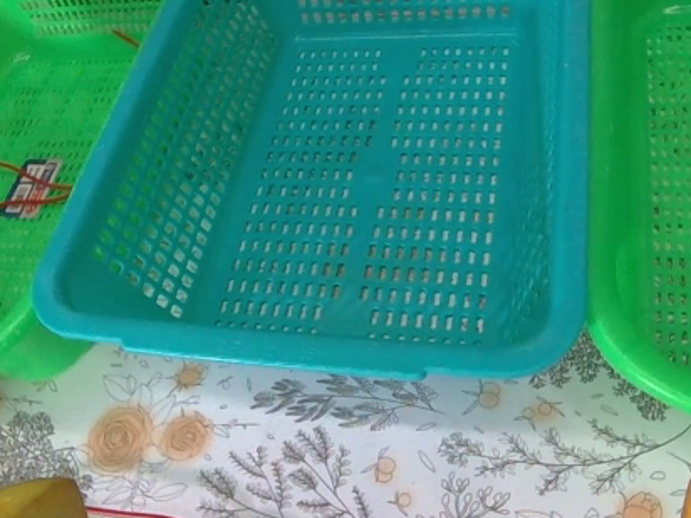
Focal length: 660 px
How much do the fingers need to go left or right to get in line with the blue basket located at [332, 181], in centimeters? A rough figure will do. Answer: 3 centimeters to the left
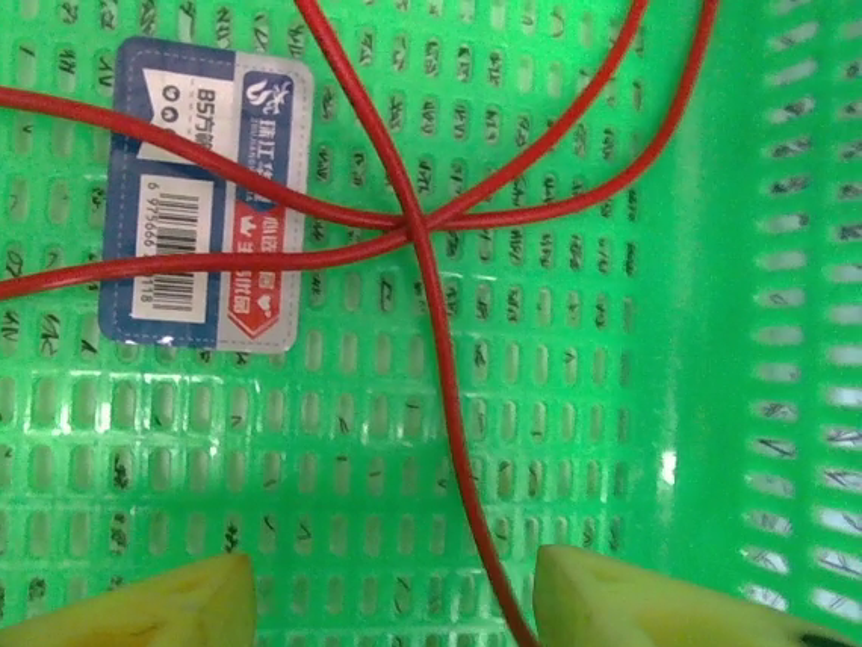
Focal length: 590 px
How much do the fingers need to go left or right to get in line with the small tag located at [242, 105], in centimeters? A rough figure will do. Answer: 3 centimeters to the left
